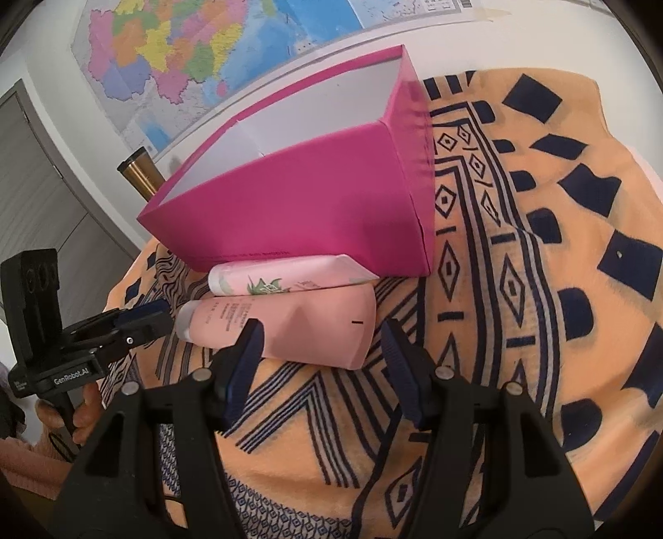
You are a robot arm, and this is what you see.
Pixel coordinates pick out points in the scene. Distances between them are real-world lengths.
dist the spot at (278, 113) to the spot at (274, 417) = 14.8 inches
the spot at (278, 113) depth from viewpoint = 13.2 inches
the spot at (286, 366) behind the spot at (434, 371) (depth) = 3.3 inches
